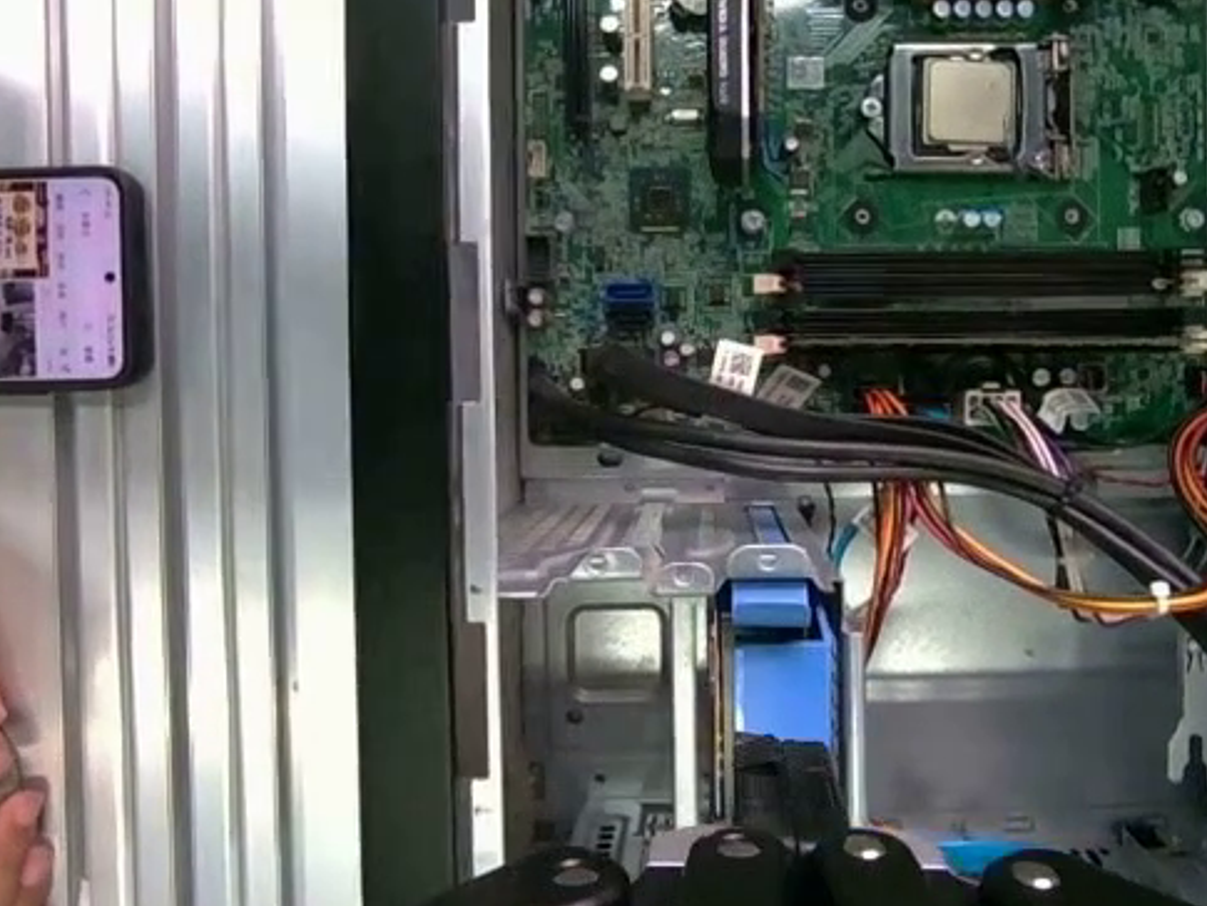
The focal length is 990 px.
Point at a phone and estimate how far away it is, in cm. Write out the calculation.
Location: (36, 247)
Endpoints: (39, 170), (39, 392)
Apparent size = 392 - 170 = 222 px
Real size ~ 7.9 cm
Depth = focal length * real size / apparent size = 990 * 7.9 / 222 = 35.2 cm
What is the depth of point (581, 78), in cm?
34.1
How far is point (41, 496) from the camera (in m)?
0.361
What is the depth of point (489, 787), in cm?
19.8
